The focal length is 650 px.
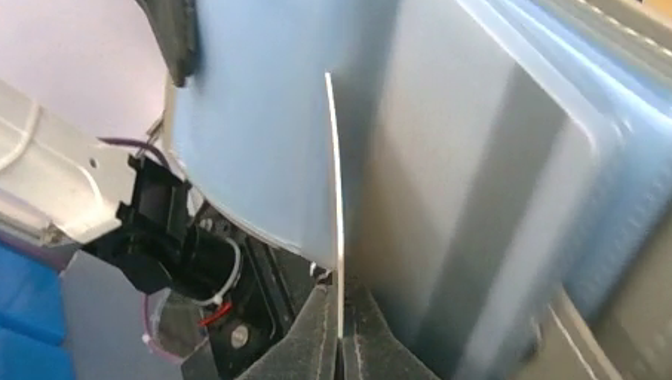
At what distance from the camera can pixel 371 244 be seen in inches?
5.54

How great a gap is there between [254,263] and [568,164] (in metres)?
0.509

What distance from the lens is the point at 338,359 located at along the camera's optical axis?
0.322 ft

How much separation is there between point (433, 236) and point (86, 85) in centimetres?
74.0

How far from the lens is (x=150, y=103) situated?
82.2 centimetres

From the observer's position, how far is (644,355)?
98 millimetres

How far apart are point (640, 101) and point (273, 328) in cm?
47.0

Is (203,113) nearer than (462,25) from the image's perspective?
No

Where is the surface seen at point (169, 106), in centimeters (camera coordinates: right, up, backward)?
(-4.5, 2.3, -17.8)

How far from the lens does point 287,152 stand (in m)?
0.151

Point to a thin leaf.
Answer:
(338,220)

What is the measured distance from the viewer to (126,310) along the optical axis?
2.281 ft

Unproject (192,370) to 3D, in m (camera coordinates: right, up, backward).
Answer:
(-0.129, -0.162, -0.575)

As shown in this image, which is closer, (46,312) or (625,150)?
(625,150)

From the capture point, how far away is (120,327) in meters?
0.686

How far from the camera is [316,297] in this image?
0.436 feet

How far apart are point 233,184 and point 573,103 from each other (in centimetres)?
10.1

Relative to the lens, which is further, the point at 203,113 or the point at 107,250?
the point at 107,250
